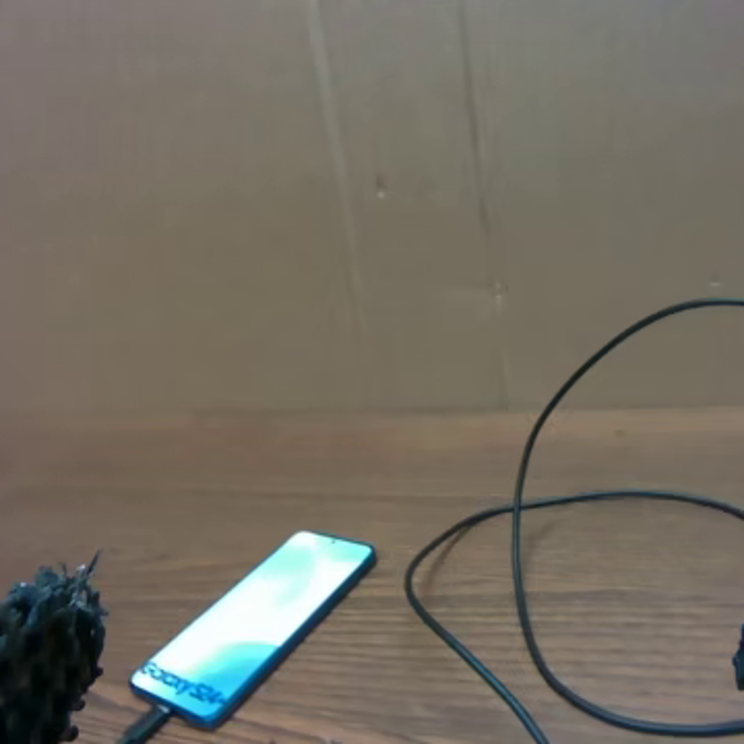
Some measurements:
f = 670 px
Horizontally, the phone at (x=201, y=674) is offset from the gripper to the left.
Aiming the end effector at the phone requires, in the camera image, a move down.
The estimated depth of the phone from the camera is 37.9 centimeters.
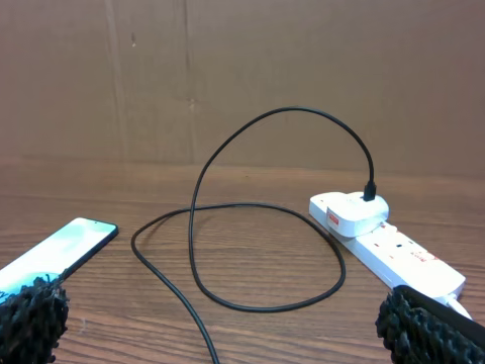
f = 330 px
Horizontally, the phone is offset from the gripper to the left.
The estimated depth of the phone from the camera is 38.9 centimeters.
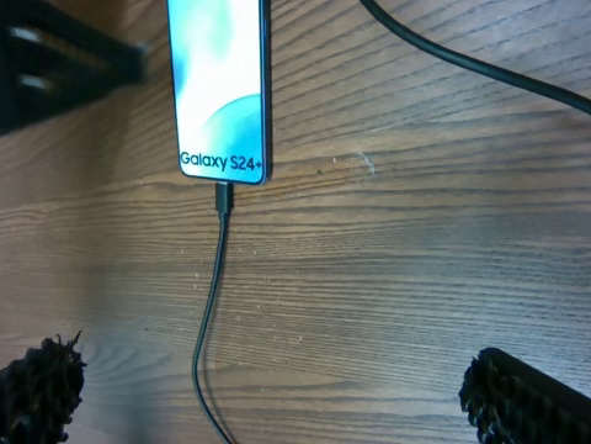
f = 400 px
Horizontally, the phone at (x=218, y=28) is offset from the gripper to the left.
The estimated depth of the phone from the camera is 24.6 centimeters.
